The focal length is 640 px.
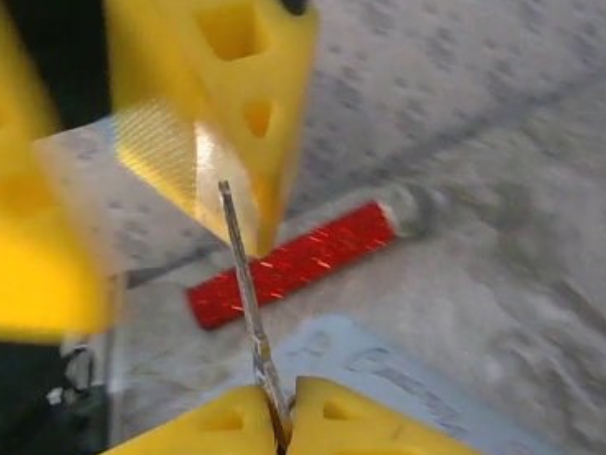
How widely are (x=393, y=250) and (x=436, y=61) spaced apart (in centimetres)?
25.9

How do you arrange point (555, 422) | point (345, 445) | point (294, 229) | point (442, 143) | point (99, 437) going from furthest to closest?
point (442, 143), point (294, 229), point (99, 437), point (555, 422), point (345, 445)

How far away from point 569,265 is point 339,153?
0.31m

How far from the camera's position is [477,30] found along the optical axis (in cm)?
70.6

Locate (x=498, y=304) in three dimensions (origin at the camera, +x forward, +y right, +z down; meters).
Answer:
(0.458, 0.135, 0.053)

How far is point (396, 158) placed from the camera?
2.414 feet

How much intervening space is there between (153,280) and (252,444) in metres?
0.63

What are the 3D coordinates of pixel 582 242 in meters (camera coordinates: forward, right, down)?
(0.485, 0.206, 0.010)

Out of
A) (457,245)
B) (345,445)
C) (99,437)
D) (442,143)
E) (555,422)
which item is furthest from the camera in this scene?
(442,143)

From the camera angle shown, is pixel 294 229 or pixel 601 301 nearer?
pixel 601 301

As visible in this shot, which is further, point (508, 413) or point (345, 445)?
point (508, 413)

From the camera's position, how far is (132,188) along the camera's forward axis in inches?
26.31

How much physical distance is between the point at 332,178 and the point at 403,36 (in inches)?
6.85

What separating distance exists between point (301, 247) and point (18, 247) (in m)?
0.47

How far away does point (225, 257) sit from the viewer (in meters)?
0.67

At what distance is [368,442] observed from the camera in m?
0.08

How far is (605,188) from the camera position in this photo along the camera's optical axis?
53.6 centimetres

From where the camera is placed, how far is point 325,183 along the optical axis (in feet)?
2.40

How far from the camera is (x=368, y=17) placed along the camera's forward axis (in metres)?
0.67

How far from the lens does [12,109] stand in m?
0.07

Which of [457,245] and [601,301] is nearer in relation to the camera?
[601,301]

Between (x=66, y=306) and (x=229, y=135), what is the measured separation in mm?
34

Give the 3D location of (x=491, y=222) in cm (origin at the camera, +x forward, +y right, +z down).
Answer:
(55.1, 15.9, -0.5)
